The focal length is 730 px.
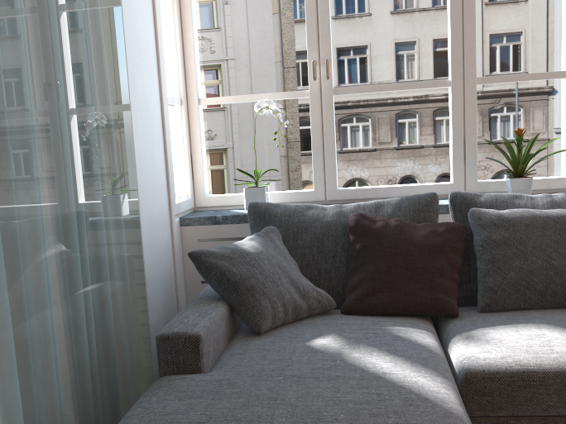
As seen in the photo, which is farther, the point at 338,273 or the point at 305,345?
the point at 338,273

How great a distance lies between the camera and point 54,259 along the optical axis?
2.07 m

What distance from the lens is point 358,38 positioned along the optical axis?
58.9 meters

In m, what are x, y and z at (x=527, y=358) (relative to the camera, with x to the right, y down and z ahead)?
(0.77, 0.46, 2.32)

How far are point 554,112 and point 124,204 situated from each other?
54.8m

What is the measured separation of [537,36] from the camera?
53642mm

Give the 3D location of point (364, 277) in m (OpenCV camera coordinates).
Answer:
(0.33, 0.26, 2.94)

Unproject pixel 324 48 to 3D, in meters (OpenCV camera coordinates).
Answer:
(0.20, -0.81, 3.70)

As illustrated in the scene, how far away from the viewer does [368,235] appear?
3.02 m

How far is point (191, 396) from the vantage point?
6.73 ft

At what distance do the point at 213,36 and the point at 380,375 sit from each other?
61.2 meters

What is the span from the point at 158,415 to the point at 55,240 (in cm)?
60

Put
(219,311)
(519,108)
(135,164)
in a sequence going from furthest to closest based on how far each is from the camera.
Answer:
(519,108)
(135,164)
(219,311)

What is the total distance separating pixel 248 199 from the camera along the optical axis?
11.7 feet

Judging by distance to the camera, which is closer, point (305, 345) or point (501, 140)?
point (305, 345)

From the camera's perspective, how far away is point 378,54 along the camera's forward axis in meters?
58.5

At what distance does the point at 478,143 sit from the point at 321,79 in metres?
54.3

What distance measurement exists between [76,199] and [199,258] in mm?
654

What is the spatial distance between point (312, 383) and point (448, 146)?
56.5 metres

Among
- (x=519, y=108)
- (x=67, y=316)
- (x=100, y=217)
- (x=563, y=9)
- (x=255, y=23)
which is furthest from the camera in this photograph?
(x=255, y=23)

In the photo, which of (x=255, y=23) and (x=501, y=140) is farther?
(x=255, y=23)

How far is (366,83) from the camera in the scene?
5904 centimetres

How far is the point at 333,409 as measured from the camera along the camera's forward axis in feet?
6.19
